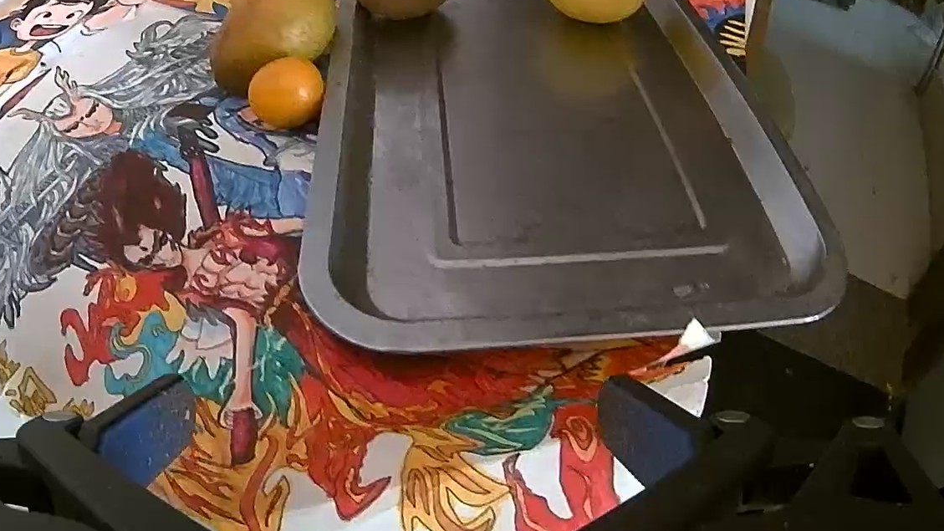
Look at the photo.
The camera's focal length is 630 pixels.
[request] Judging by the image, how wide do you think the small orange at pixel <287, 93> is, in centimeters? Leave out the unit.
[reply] 3.6
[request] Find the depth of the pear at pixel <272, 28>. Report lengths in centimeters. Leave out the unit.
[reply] 28.2
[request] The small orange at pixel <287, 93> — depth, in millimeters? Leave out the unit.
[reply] 273
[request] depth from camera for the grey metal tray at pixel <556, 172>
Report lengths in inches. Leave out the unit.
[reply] 10.0
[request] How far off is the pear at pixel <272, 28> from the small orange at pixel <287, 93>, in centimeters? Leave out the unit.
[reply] 3.7
